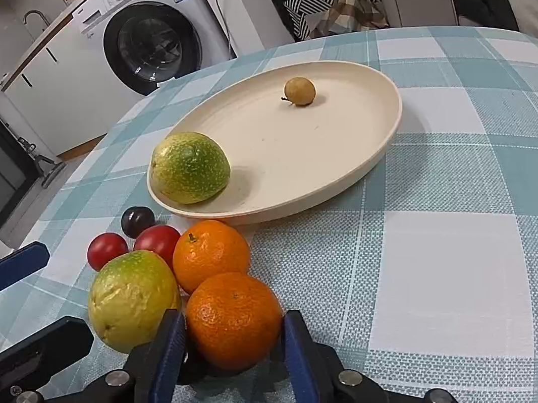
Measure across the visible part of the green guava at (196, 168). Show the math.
Real size ≈ 5.3 cm
Edges: (149, 168), (230, 168)
Size in pixels = 230 - 149 = 81 px
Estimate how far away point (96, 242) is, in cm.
20.5
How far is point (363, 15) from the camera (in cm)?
102.3
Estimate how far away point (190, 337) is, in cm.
11.9
